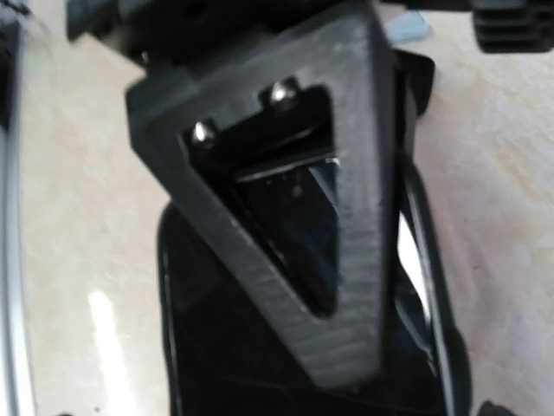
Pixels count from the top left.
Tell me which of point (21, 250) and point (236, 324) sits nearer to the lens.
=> Point (236, 324).
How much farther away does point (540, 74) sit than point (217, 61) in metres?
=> 0.280 m.
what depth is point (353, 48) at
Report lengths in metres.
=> 0.086 m.
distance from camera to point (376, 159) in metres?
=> 0.085 m.
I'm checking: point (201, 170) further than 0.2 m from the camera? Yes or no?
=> No.
